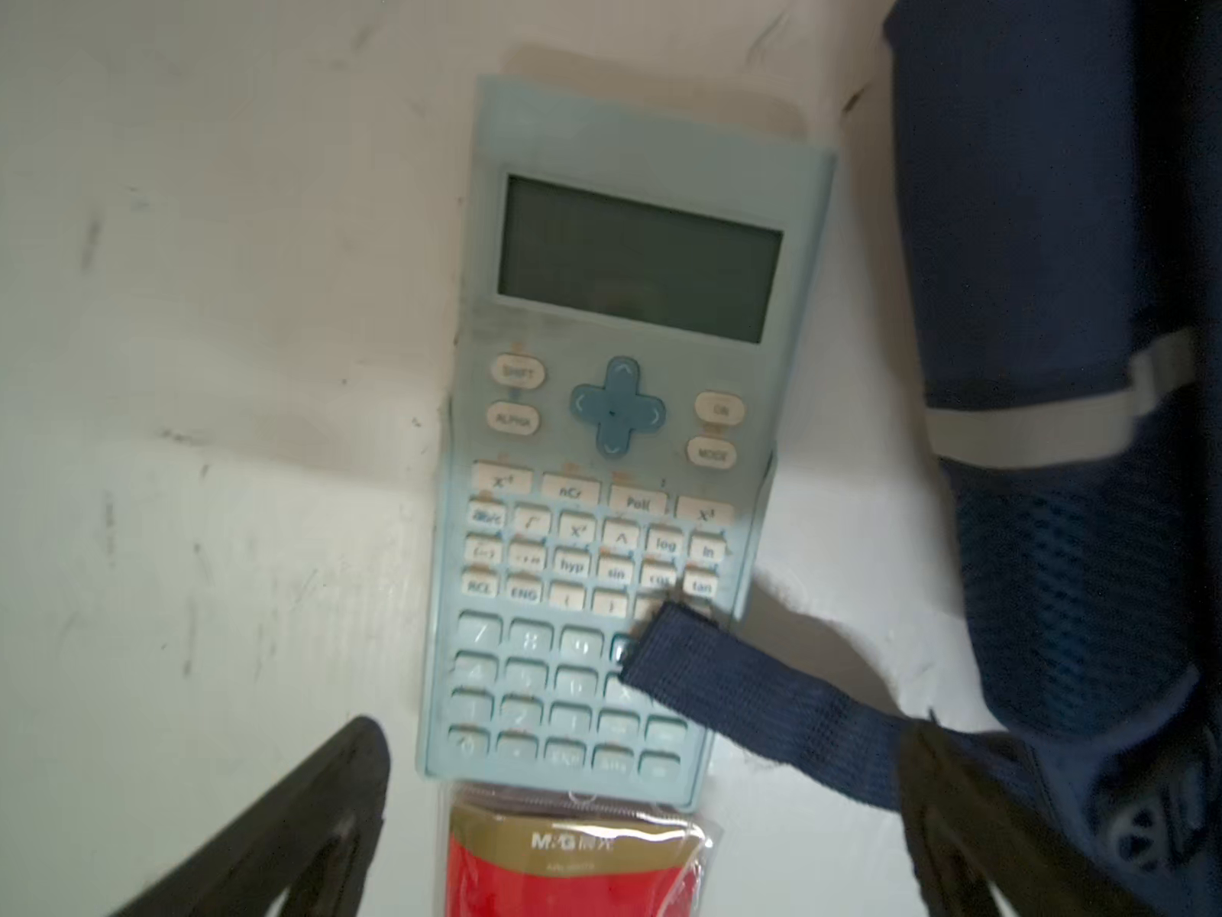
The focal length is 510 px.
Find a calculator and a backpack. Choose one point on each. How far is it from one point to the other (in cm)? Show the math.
Calculator: pixel (641, 221), depth ≈ 11.1 cm
Backpack: pixel (1135, 154), depth ≈ 9.8 cm
Offset across the image ≈ 9.6 cm
Depth offset = 11.1 − 9.8 = 1.3 cm
Distance = √(offset across the image² + depth offset²) = √(9.6² + 1.3²) = 9.7 cm
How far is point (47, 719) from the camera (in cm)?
14.7
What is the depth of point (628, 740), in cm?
14.3
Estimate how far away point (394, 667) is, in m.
0.149
